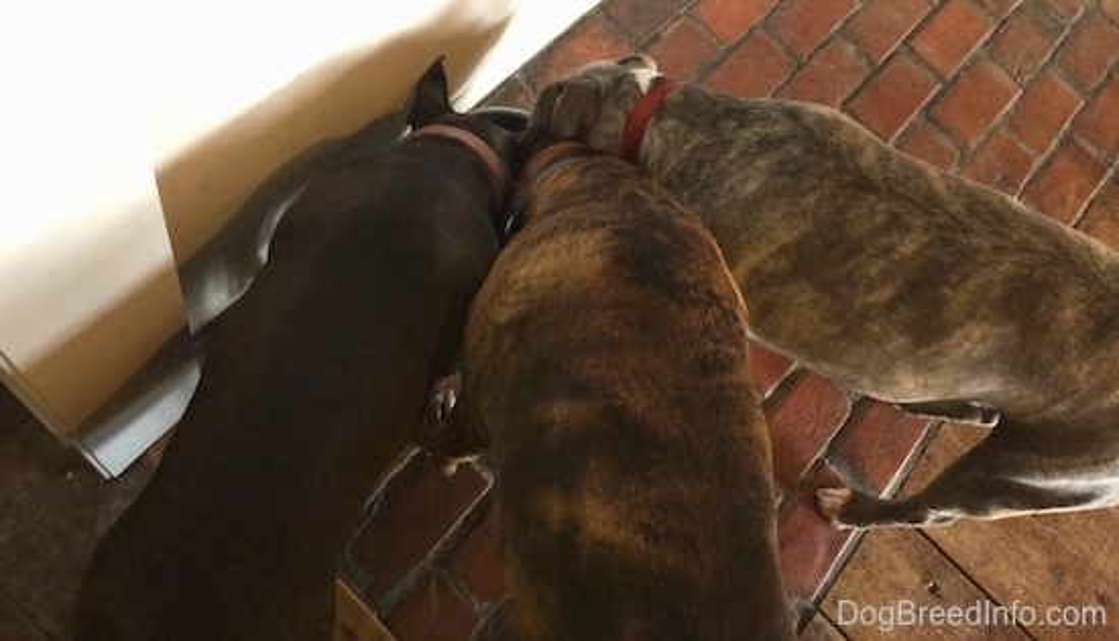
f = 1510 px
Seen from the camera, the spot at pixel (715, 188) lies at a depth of 1.67 m.
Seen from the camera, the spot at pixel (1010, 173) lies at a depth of 2.16 m.
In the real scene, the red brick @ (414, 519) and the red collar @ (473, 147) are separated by 0.44 m, point to point.
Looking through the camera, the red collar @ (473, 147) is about 1.69 m away.
